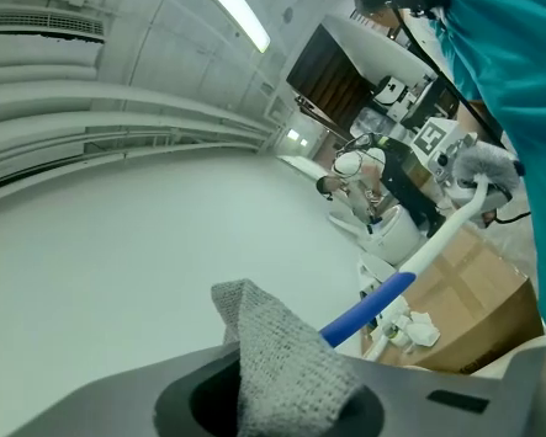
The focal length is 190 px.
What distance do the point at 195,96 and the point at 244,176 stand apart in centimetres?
103.0

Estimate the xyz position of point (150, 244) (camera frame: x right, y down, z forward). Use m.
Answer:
(-0.536, 0.100, 0.716)

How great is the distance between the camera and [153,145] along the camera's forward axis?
1349 mm

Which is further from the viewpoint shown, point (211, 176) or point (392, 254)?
point (392, 254)

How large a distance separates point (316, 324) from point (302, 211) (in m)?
1.385

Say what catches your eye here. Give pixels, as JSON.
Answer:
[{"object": "cloth", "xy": [279, 374]}]

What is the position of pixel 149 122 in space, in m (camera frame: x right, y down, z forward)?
(-0.822, -0.693, 1.087)

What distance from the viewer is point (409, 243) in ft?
5.988

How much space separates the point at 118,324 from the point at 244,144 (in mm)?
2709

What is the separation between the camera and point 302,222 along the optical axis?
5.801 feet

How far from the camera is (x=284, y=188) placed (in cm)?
238.5

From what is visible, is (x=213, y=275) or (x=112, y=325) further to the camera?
(x=213, y=275)

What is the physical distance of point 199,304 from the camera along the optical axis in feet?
1.995

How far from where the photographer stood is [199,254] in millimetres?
816

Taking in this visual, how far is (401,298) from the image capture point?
81.5cm

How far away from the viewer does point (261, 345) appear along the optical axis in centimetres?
6.7

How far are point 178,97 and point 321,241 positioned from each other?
1641mm

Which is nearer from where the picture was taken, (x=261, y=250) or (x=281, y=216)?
(x=261, y=250)
